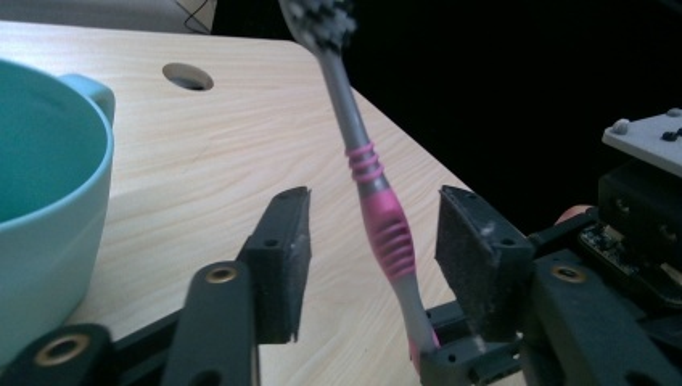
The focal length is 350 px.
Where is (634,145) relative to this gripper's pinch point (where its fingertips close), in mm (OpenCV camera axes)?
(104, -25, 22)

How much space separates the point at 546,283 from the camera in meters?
0.066

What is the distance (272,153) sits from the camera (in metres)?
0.333

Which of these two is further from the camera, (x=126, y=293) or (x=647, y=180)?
(x=126, y=293)

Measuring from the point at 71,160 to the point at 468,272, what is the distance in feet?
0.544

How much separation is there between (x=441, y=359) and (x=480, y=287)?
69mm

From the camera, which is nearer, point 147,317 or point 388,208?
point 388,208

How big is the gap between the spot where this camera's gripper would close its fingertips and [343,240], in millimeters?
186

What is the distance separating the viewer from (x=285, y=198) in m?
0.095

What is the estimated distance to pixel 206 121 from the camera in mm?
321

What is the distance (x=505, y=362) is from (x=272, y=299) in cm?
11.2

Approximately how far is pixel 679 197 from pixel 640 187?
0.46 inches

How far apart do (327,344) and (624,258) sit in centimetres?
16.5

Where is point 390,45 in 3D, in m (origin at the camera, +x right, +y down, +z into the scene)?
(0.148, -0.432, 1.022)

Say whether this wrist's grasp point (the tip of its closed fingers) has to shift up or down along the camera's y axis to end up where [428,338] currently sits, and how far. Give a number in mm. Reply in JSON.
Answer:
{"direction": "down", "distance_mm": 49}

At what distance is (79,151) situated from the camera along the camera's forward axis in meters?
0.146

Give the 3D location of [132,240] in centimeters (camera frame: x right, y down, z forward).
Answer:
(-12.5, 2.9, 21.0)

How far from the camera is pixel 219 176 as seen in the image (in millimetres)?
281

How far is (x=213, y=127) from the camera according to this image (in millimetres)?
319

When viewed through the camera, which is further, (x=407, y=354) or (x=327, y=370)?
(x=407, y=354)

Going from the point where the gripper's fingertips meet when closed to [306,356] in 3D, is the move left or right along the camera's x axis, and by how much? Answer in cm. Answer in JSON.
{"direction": "left", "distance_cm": 3.1}

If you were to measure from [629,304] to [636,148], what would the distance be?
6.4cm

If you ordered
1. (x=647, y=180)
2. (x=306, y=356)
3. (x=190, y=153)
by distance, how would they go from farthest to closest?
(x=190, y=153)
(x=306, y=356)
(x=647, y=180)

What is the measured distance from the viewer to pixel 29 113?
14.2cm

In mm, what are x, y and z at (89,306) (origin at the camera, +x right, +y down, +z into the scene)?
(-127, 58, 176)

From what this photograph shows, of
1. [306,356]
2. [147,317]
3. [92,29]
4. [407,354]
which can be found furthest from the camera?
[92,29]

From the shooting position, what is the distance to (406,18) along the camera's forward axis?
0.973 meters
